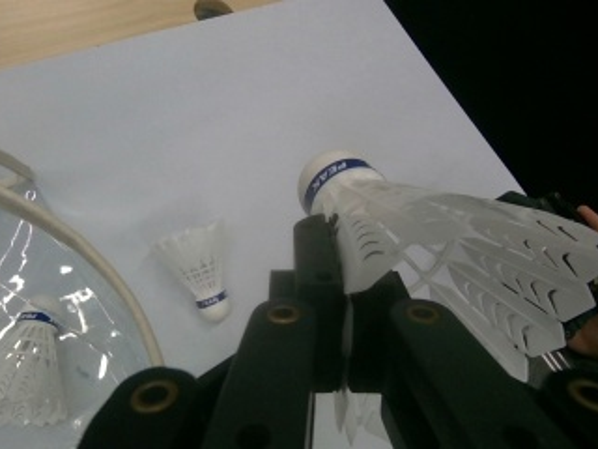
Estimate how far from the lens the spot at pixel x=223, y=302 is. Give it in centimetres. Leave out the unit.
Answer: 32.5
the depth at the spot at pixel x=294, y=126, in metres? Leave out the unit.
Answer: 0.441
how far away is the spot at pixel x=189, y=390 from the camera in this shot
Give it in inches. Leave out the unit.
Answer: 2.3
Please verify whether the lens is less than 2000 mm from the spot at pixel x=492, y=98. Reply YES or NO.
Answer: YES.
